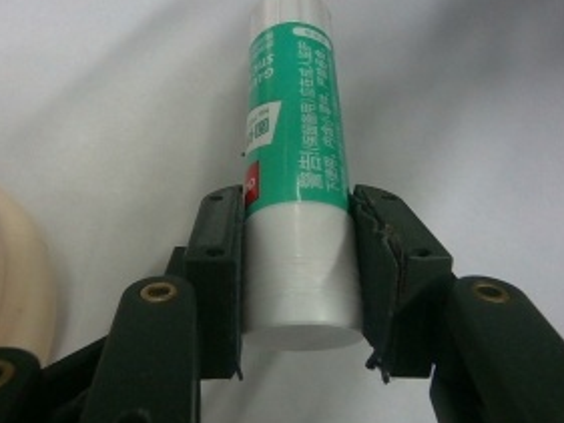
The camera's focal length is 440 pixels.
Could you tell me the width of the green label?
About 0.8in, judging by the image.
